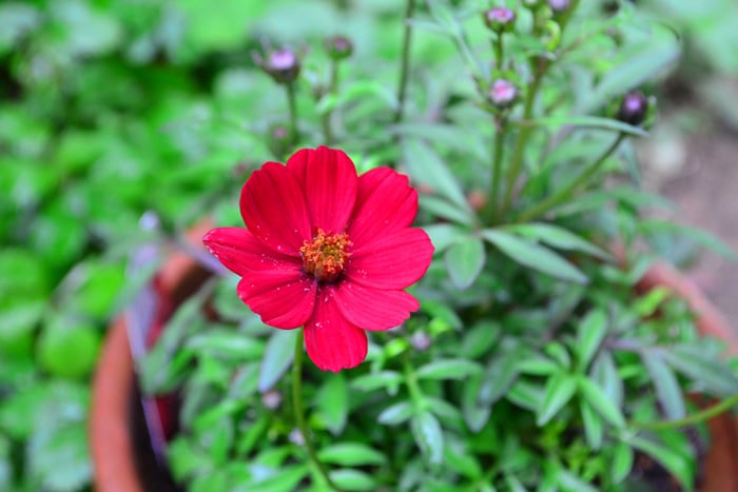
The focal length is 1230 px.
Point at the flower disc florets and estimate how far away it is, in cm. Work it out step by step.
Pixel: (326, 255)
Endpoints: (312, 275), (341, 233)
Size in pixels = √((341 - 312)² + (275 - 233)²) = 51 px
True size ≈ 1.1 cm
Depth = focal length × true size / size in pixels = 1230 × 1.1 / 51 = 26.5 cm
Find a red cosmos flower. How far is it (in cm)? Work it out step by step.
Pixel: (327, 252)
Endpoints: (261, 168), (388, 328)
Size in pixels = √((388 - 261)² + (328 - 168)²) = 204 px
True size ≈ 4.2 cm
Depth = focal length × true size / size in pixels = 1230 × 4.2 / 204 = 25.3 cm
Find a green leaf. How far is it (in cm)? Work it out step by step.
Pixel: (590, 123)
Endpoints: (535, 119), (647, 132)
Size in pixels = √((647 - 535)² + (132 - 119)²) = 113 px
True size ≈ 2.5 cm
Depth = focal length × true size / size in pixels = 1230 × 2.5 / 113 = 27.2 cm
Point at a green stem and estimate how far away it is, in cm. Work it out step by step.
Pixel: (524, 135)
Endpoints: (503, 215), (543, 59)
Size in pixels = √((543 - 503)² + (215 - 59)²) = 161 px
True size ≈ 4.0 cm
Depth = focal length × true size / size in pixels = 1230 × 4.0 / 161 = 30.6 cm
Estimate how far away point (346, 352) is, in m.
0.241
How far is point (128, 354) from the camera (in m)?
0.358
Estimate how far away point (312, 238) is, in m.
0.260
